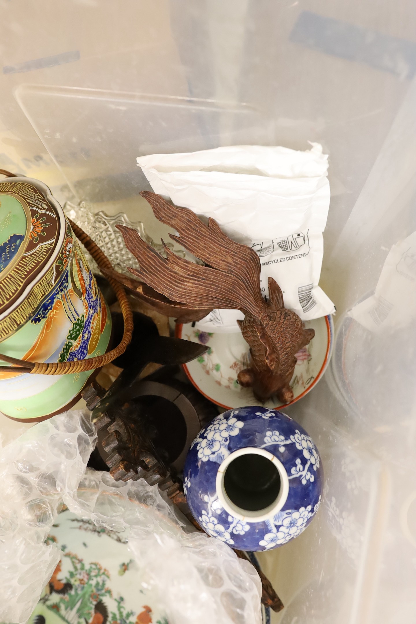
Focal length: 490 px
From where the camera sits, does the famille verte porcelain plate located at (237, 359) lie nearer than the white plastic bag?
No
Determine the distance from the famille verte porcelain plate located at (237, 359) to the white plastic bag located at (257, 213).
Around 16.8 cm
What is the distance between the camera and the point at (377, 178)?
Around 39.8 cm
Has the point at (311, 235) got more than 20 cm of space between it and the camera?
Yes
Find the distance between the point at (273, 426) and the camera.
Around 38.1 cm
How far is the point at (113, 433) from me, looking through this camera?
Around 37.2 cm
